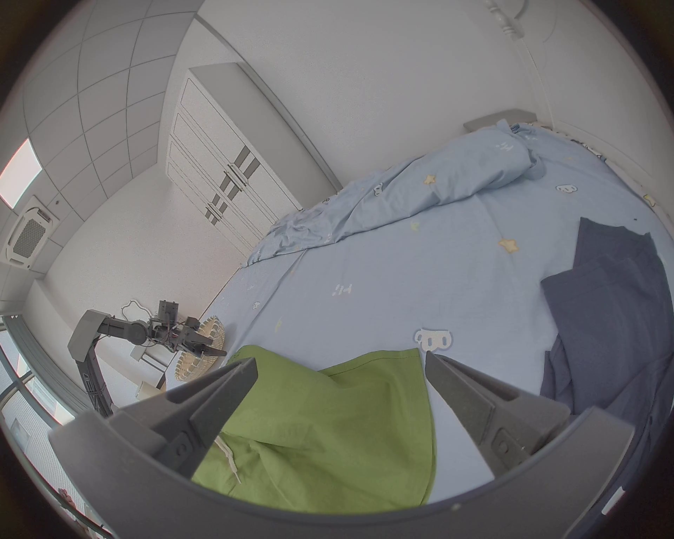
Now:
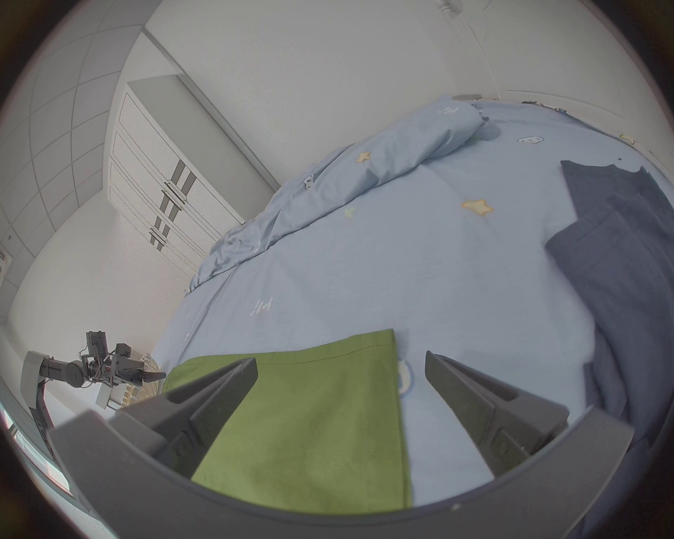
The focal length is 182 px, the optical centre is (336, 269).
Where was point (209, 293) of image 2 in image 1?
[275, 271]
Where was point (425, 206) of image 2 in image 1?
[473, 236]
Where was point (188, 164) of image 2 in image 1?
[253, 151]
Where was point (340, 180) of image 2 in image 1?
[408, 195]
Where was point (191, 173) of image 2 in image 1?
[255, 159]
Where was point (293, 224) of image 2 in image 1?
[364, 225]
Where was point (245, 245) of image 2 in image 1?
[314, 234]
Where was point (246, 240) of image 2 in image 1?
[315, 230]
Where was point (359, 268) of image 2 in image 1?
[423, 274]
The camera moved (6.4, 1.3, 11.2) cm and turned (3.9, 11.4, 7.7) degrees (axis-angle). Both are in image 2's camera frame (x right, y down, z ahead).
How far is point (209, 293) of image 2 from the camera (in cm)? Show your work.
In image 1: (275, 271)
Lens distortion: too large to triangulate
Estimated depth: about 58.6 cm
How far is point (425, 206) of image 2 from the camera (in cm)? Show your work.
In image 1: (473, 236)
Lens distortion: too large to triangulate
Estimated depth: about 21.7 cm
